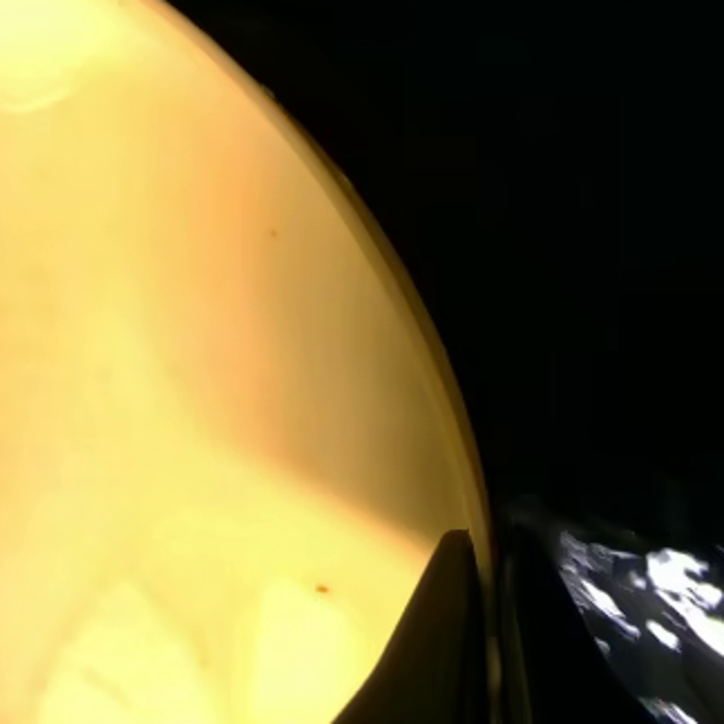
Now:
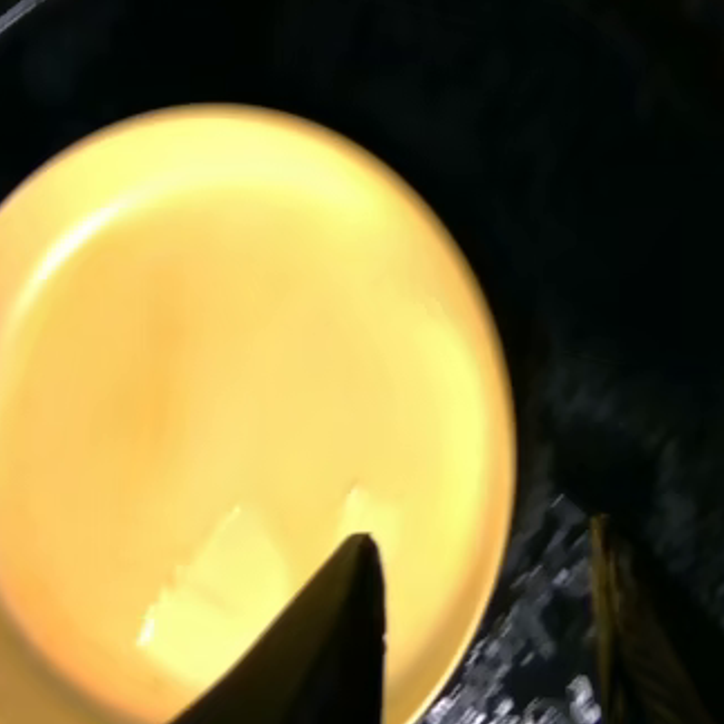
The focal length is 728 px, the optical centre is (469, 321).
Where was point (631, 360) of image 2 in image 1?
[605, 83]
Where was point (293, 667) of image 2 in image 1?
on the gripper
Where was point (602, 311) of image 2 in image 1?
[526, 8]
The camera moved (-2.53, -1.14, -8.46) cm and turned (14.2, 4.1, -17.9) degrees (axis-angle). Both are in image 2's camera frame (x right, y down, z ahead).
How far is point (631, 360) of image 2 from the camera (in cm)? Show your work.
Same point in image 1: (605, 83)
Lens distortion: small
Corrected for the turn = (605, 83) rotated by (-14.2, -4.1, 17.9) degrees = (584, 312)
Shift in y = 312 − 360 = -48 px
Pixels from centre = 312 − 321 = -9 px
Depth = (focal length × move down − pixels from centre × move ahead) ÷ shift = (728 × (-1.14) − (-9) × (-8.46)) ÷ (-48) = (-829.92 − 76.14) ÷ (-48) = -906.06 ÷ (-48) = 18.9 cm
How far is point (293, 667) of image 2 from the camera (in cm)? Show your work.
Same point in image 1: it moves with the camera, so can't triangulate
Depth ≈ 6.2 cm
